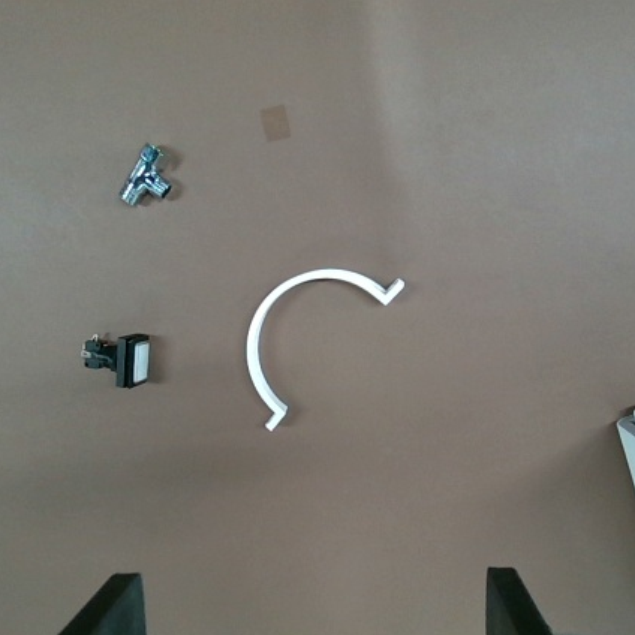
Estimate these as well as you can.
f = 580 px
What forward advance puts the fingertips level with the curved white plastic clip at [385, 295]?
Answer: 416 mm
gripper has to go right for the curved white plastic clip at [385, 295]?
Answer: yep
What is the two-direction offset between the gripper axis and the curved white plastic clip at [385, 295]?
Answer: 39 mm to the right and 92 mm up
